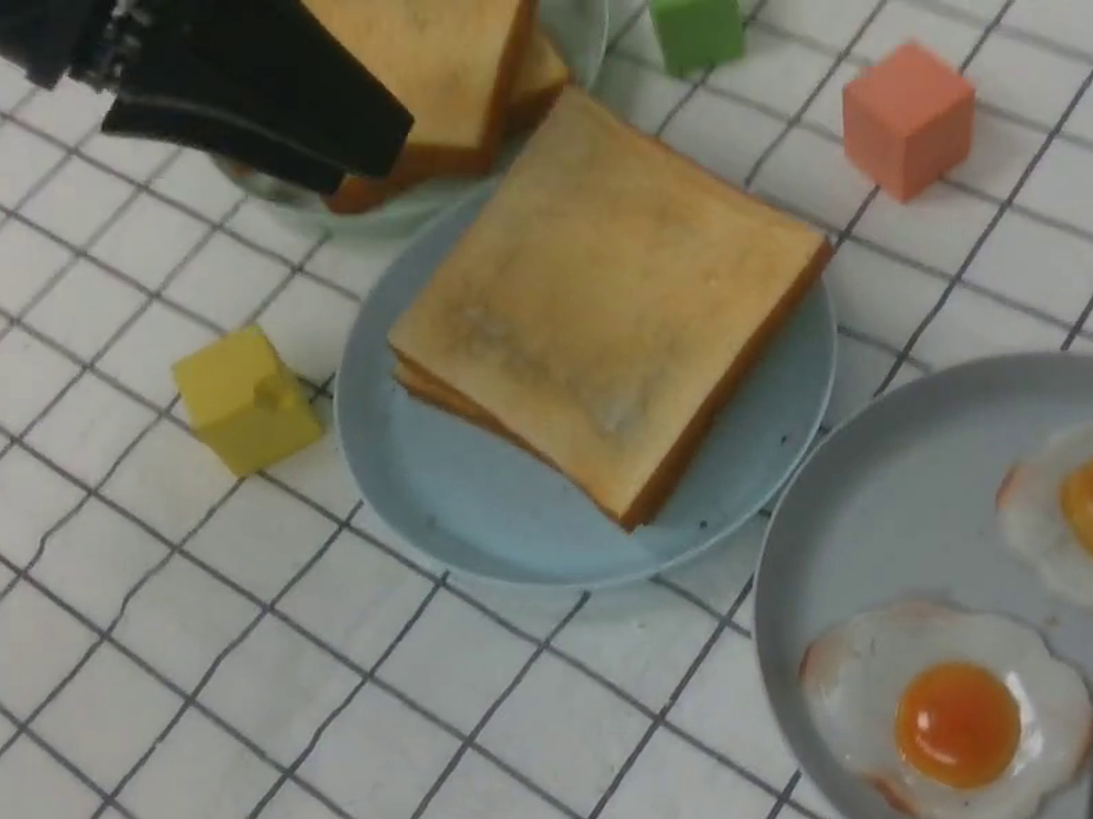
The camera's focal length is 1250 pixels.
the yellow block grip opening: 4.1 centimeters
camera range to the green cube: 53.3 centimeters
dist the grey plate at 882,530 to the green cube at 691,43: 24.0 centimeters
